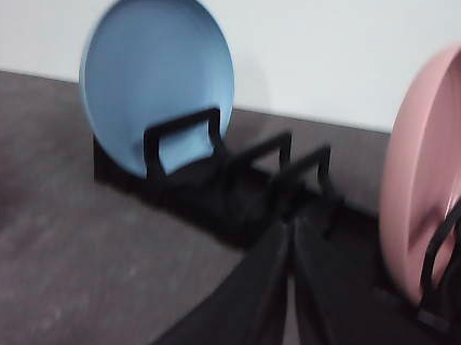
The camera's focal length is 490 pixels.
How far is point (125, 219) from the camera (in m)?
0.45
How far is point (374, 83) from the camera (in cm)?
73.8
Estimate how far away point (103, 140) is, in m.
0.44
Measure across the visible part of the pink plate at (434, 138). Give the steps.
Physical span ≈ 16.6 cm
Edge pixels: (402, 289), (456, 45)
Span in pixels = √((456 - 402)² + (289 - 45)²) = 250 px
